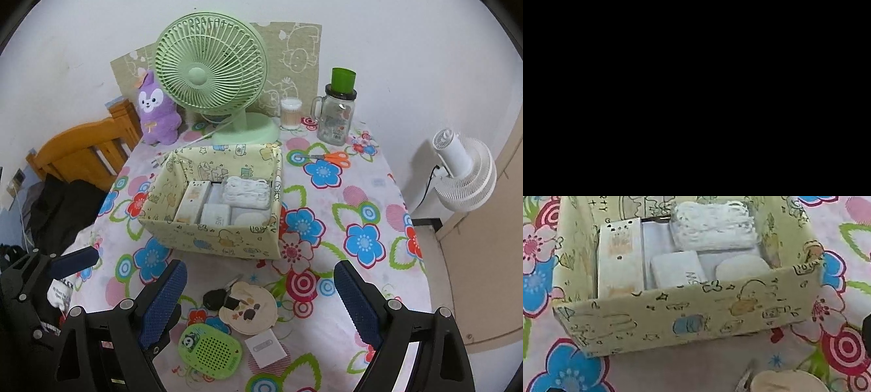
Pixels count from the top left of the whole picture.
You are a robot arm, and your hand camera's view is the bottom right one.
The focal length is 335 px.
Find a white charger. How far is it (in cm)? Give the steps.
Location: (678, 270)
Edge pixels: (652, 273), (701, 265)
Size in pixels = sqrt((701 - 652)^2 + (273 - 265)^2) = 50 px
Real size ≈ 4.5 cm
Depth = focal length * real size / size in pixels = 335 * 4.5 / 50 = 30.1 cm
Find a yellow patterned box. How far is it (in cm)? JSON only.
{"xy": [686, 316], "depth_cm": 24.1}
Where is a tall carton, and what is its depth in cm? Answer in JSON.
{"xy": [621, 264], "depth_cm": 30.5}
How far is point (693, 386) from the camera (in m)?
0.279
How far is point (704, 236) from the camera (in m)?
0.317
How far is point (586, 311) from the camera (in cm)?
21.1
